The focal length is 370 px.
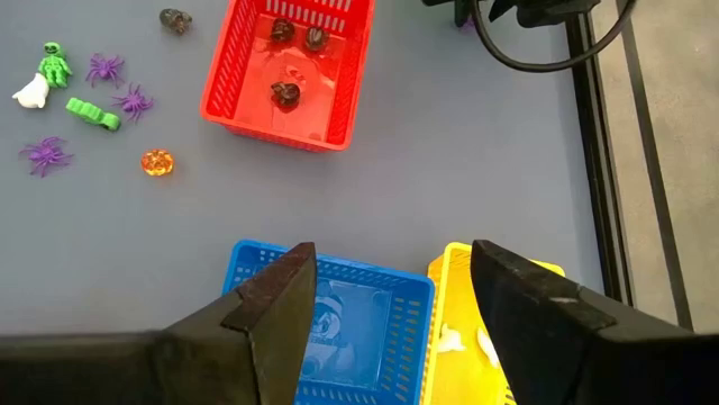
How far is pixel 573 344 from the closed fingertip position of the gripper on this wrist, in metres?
0.05

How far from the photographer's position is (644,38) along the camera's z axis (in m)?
1.67

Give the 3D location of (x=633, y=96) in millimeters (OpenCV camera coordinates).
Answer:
(1219, -460, 1594)

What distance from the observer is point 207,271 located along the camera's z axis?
0.969ft

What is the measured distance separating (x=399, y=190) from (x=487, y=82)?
16.6 centimetres

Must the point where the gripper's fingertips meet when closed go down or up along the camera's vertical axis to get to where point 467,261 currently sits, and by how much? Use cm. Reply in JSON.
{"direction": "down", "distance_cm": 3.5}

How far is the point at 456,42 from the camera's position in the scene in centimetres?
40.0

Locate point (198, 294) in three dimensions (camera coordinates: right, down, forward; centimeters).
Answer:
(-12.8, 7.5, 29.1)

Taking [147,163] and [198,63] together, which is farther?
[198,63]

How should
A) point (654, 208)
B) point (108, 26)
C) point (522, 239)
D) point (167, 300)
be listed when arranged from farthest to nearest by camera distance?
1. point (654, 208)
2. point (522, 239)
3. point (108, 26)
4. point (167, 300)

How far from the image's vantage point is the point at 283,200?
1.055ft

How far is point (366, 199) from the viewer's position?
340 millimetres

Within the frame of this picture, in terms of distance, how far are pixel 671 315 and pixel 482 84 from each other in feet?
5.28

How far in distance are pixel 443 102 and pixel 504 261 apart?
32.1 centimetres

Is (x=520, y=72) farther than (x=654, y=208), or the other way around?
(x=654, y=208)

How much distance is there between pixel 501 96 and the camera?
1.316ft

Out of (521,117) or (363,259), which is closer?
(363,259)

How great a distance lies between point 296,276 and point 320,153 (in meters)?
0.26

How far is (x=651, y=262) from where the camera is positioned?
1.45m

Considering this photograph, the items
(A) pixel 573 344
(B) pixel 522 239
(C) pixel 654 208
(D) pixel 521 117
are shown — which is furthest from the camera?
(C) pixel 654 208

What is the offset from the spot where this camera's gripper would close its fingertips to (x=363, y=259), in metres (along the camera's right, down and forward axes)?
(-0.005, 0.034, 0.219)

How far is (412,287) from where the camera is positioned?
0.29 metres

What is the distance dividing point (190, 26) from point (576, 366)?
379mm

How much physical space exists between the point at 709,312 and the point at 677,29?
129.7 cm

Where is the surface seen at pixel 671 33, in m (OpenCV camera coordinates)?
(1.489, -0.792, 1.713)

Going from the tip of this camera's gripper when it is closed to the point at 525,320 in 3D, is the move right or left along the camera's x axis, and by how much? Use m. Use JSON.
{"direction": "right", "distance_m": 0.025}

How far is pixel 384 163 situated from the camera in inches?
13.84
